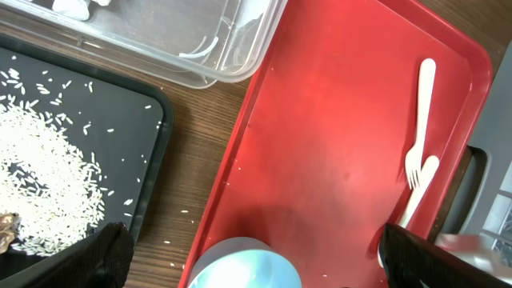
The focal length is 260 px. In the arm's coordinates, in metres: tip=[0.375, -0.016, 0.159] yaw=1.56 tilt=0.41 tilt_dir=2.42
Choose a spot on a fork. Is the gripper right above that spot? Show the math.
Fork: pixel (422, 121)
Where the gripper would land: (208, 153)
Offset right in the image ~ 0.256 m
Offset up in the image ~ 0.033 m
Image right, in the arm's axes = (cos(yaw), sin(yaw)) = (cos(1.56), sin(1.56)) = (0.011, 1.000)
Image up, in the arm's axes = (-sin(yaw), cos(yaw)) = (-1.000, 0.011)
Move = offset right * image right + offset up * image up = 0.256 * (0.011, 1.000) + 0.033 * (-1.000, 0.011) = (-0.030, 0.256) m
Goal = tip + move = (0.375, -0.016) + (-0.030, 0.256) = (0.345, 0.240) m
Length of the move = sqrt((-0.030)**2 + 0.256**2) = 0.258 m
Lined up (within 0.02 m)? 0.258 >= 0.02, so no
